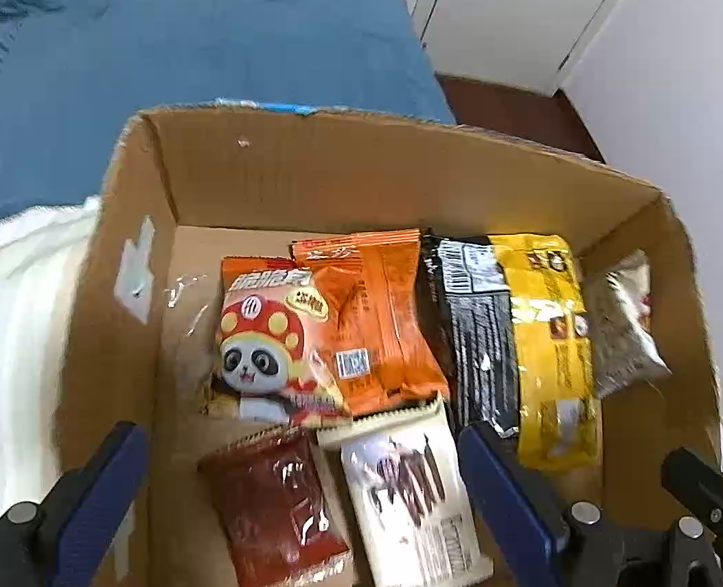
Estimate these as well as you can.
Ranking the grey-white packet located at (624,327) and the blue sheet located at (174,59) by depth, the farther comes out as the blue sheet.
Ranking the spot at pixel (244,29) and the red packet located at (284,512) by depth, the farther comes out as the spot at pixel (244,29).
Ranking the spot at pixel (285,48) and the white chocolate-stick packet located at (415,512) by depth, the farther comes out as the spot at pixel (285,48).
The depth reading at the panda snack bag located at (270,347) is 19.5 cm.
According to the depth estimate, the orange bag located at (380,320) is 23.2 cm from the camera.
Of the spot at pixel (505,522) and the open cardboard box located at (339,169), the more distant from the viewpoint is the open cardboard box located at (339,169).
